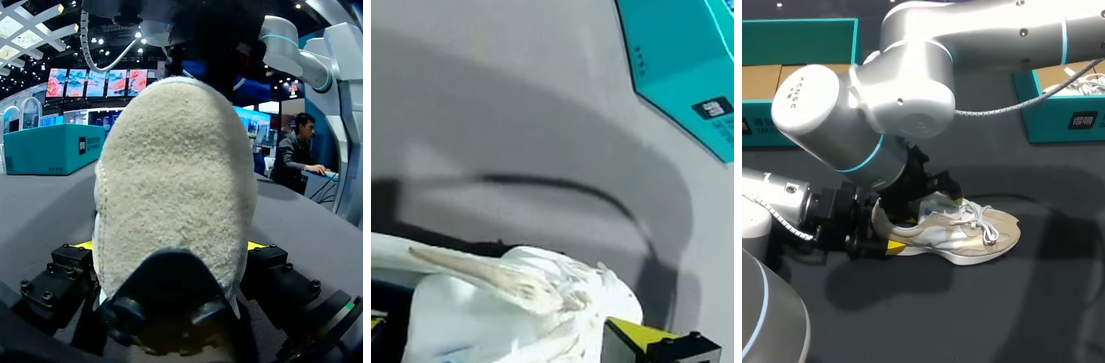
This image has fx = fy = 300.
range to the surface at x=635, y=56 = 370 mm.
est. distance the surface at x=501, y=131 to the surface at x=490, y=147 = 17 mm.
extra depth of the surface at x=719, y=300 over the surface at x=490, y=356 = 399 mm.
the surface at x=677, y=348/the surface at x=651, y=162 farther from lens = The surface at x=651, y=162.
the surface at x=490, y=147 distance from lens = 219 mm.
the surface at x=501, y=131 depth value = 228 mm.
